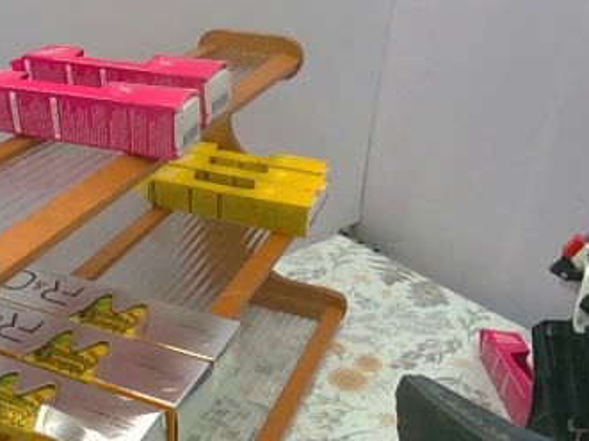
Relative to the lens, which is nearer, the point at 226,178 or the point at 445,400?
the point at 445,400

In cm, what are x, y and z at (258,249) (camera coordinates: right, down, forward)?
(-3.2, 2.7, 62.6)

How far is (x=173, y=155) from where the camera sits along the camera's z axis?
426mm

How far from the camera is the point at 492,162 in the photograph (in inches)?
35.04

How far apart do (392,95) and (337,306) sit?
32.6 centimetres

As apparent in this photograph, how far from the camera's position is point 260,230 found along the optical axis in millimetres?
678

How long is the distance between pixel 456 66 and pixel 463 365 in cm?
36.3

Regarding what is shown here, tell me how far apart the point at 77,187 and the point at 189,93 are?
0.312ft

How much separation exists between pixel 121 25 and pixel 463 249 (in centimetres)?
52.0

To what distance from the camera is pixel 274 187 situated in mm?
665

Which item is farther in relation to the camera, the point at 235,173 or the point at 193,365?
the point at 235,173

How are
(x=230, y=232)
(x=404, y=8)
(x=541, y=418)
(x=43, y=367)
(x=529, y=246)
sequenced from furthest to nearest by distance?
(x=404, y=8) → (x=529, y=246) → (x=230, y=232) → (x=541, y=418) → (x=43, y=367)

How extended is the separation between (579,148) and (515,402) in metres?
0.295

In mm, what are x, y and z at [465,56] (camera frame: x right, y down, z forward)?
(198, -191, 887)

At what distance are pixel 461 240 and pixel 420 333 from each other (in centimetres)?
17.9

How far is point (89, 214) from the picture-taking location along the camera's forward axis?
0.371 m

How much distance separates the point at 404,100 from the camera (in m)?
0.965

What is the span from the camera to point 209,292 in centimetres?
57.4

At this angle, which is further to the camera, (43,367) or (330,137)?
(330,137)

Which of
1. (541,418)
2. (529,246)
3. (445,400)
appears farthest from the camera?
(529,246)

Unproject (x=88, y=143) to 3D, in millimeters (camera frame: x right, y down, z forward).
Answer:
(-131, -49, 438)

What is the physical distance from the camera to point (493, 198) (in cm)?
89.7

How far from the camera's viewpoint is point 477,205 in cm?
91.7
